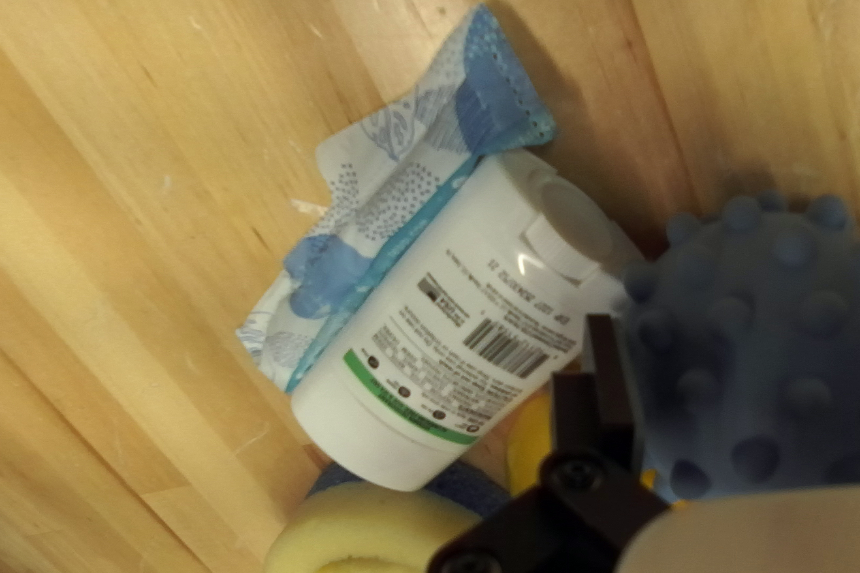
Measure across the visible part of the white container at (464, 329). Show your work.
Actual size ≈ 5.2 cm
Opposite edges: (391, 270), (535, 390)
Size in the image = √((535 − 391)² + (390 − 270)²) = 187 px
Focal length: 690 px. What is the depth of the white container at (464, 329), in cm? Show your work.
Distance from the camera = focal length × actual size / size in the image = 690 × 5.2 / 187 = 19.2 cm
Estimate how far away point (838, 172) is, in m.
0.17
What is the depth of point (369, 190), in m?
0.20
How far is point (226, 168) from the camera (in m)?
0.21
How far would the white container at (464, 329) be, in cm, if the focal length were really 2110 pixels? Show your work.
Distance from the camera = focal length × actual size / size in the image = 2110 × 5.2 / 187 = 58.7 cm
